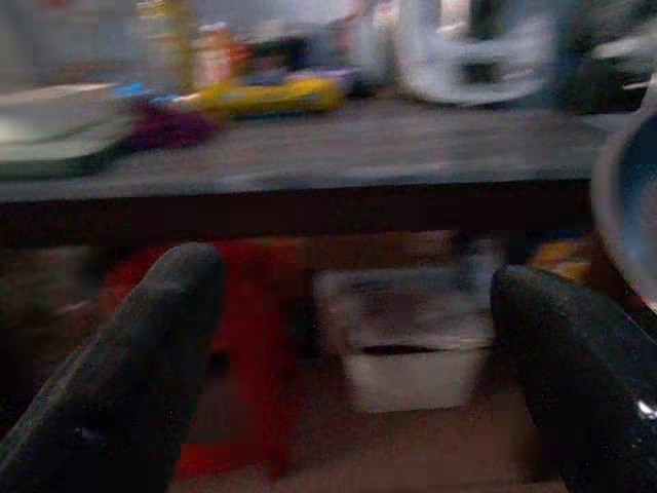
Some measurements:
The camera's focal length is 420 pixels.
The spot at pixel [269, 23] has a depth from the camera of 0.954 meters.
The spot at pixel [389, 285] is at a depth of 1.027 meters.
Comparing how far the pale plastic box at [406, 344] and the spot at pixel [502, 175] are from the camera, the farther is the pale plastic box at [406, 344].
